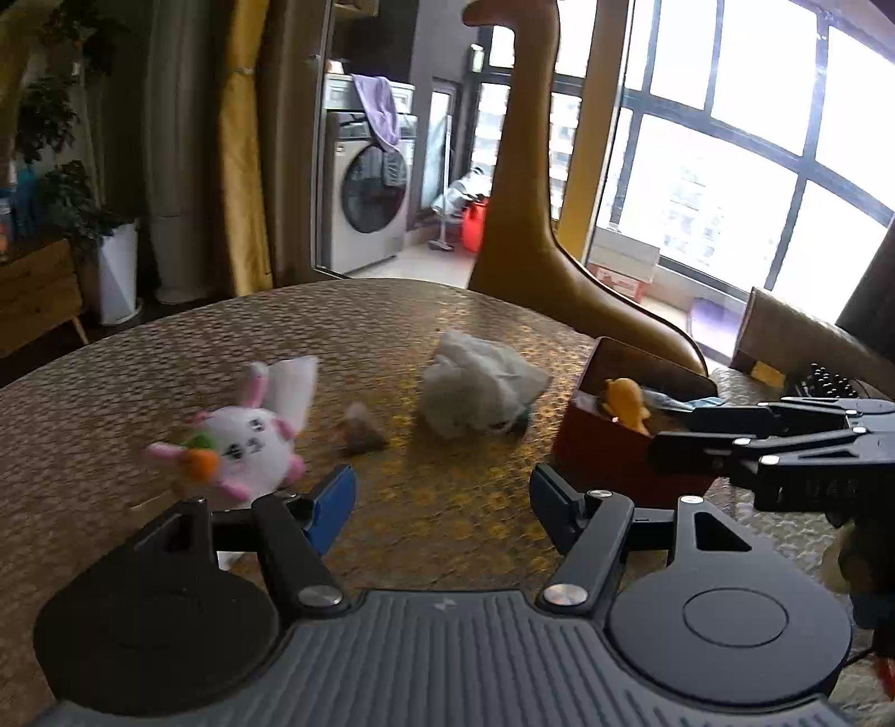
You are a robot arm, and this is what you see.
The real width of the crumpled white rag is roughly 119 mm.
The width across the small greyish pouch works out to 40 mm.
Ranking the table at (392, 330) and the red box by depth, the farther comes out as the table.
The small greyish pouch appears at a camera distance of 393 mm.
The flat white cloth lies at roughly 434 mm from the camera.
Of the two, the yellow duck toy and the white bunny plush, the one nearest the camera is the white bunny plush.
